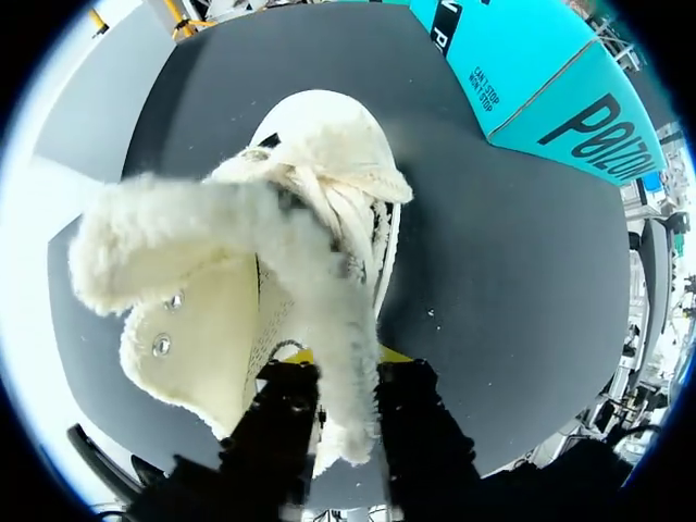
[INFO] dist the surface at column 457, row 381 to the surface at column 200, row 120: 32.6 cm
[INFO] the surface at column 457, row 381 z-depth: 14.9 cm
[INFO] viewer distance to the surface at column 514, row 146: 15.6 cm
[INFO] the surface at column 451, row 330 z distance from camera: 15.1 cm
